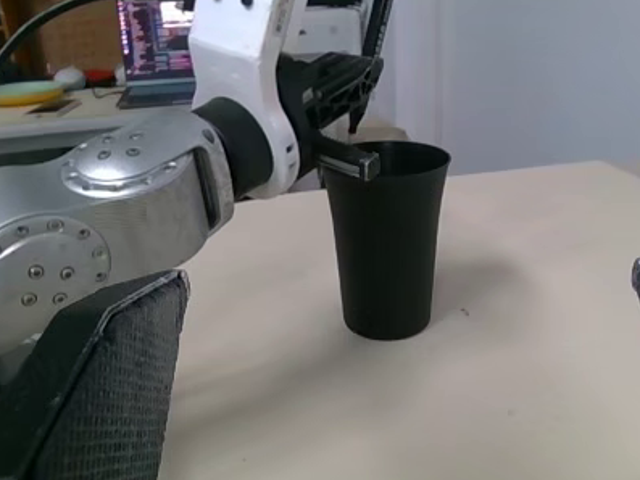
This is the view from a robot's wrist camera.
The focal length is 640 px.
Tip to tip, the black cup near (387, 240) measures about 12.8 cm.
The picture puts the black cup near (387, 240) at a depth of 37.4 cm.
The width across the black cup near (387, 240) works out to 6.3 cm.
